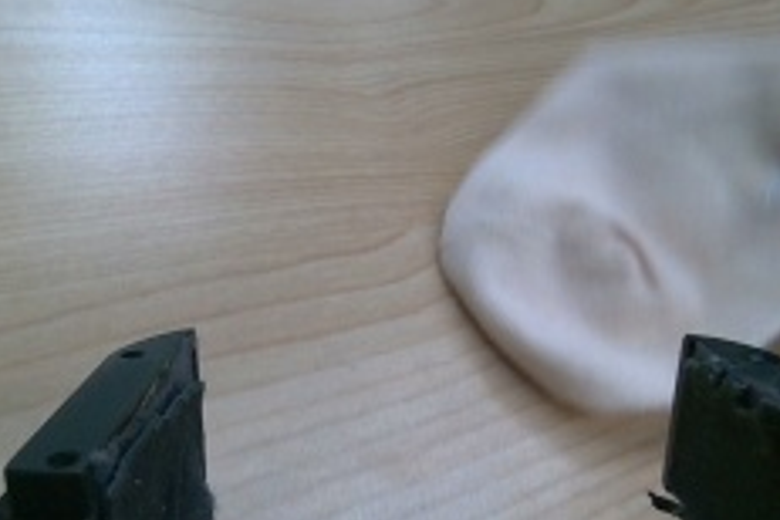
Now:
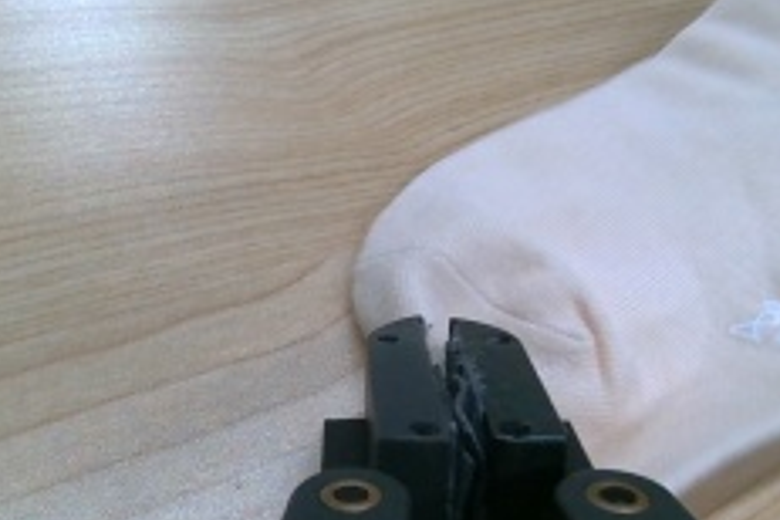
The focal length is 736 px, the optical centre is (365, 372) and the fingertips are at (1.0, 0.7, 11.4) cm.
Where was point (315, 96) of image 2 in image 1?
[396, 120]
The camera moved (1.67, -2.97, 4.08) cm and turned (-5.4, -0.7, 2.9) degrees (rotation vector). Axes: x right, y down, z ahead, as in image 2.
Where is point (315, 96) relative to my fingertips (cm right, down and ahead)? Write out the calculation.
Same point in image 1: (396, 120)
Lens distortion: small
Without the rotation = (396, 120) rotated by (5.4, 0.7, -2.9) degrees = (391, 38)
Parallax in x = 391 - 315 = 76 px
Pixels from centre = 391 - 365 = 26 px
Depth = (focal length × move right - pixels from centre × move ahead) / parallax = (736 × 1.67 - 26 × 4.08) / 76 = (1229.12 - 106.08) / 76 = 1123.04 / 76 = 14.8 cm
Right of the camera = (x - centre x) × depth / focal length = (315 - 365) × 14.8 / 736 = -1.0 cm
Down from the camera = (y - centre y) × depth / focal length = (96 - 372) × 14.8 / 736 = -5.5 cm
Offset = (right, down, depth) - fingertips = (-1.0, -5.5, 14.8) - (1.0, 0.7, 11.4) = (-2.0, -6.2, 3.4) cm
If I closed now, would that point be between the fingertips? no
